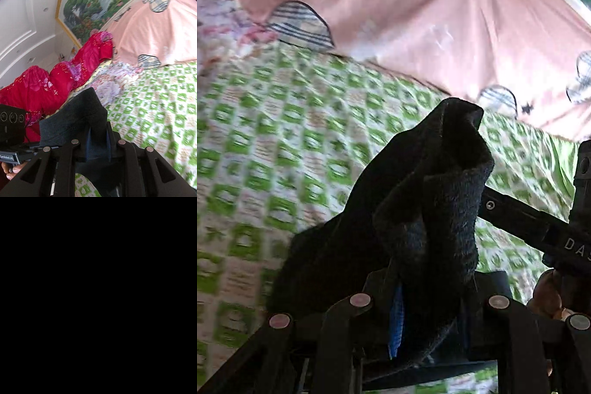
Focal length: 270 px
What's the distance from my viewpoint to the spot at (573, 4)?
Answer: Around 23.3 inches.
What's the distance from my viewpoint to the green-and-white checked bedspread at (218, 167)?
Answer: Around 11.4 inches.
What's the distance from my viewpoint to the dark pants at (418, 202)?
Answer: Around 3.6 inches.
